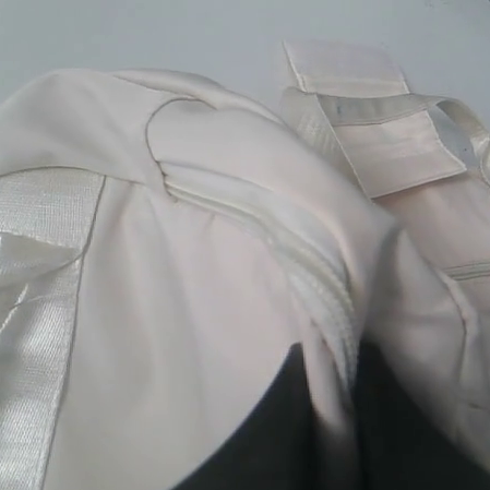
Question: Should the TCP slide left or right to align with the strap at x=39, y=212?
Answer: left

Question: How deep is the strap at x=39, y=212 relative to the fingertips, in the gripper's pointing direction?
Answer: roughly 95 millimeters

